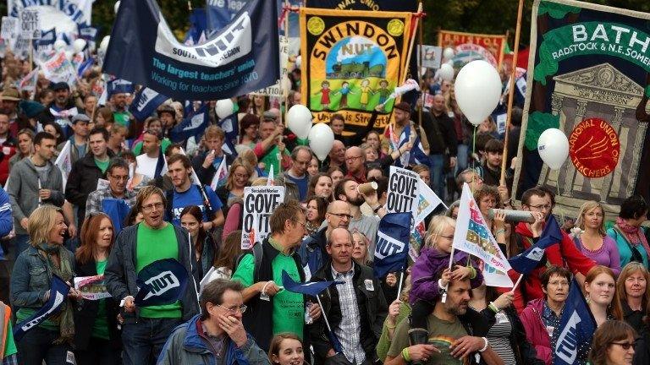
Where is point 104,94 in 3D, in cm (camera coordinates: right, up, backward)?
(-302, 121, -2030)

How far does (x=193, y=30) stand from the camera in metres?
26.8

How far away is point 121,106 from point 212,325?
13.2m

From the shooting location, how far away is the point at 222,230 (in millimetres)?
12594

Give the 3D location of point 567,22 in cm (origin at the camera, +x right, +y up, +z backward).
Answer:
(216, 143, -1319)

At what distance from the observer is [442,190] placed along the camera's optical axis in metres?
20.0

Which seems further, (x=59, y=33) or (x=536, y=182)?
(x=59, y=33)

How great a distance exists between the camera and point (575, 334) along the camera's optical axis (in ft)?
30.0

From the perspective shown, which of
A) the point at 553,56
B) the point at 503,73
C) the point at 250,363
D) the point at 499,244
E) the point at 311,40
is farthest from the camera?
the point at 503,73

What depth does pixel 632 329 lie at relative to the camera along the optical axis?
7.77 m

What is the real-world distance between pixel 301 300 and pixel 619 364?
2.44 metres

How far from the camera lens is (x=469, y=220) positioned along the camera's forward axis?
8.52 meters

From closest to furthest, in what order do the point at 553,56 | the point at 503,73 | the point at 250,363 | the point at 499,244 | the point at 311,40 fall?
the point at 250,363 → the point at 499,244 → the point at 553,56 → the point at 311,40 → the point at 503,73

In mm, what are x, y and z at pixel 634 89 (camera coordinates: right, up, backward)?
(2759, 834, -13211)

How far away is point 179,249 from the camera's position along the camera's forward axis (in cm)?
1018

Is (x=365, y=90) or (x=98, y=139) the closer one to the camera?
(x=98, y=139)

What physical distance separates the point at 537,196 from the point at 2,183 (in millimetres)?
6540

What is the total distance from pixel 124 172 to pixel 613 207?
4.33 m

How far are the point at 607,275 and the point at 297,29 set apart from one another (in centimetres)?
1857

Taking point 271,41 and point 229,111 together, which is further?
point 229,111

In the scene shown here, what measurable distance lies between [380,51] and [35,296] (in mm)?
8258

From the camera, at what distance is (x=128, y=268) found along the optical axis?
10.0 m

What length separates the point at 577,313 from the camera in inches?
360
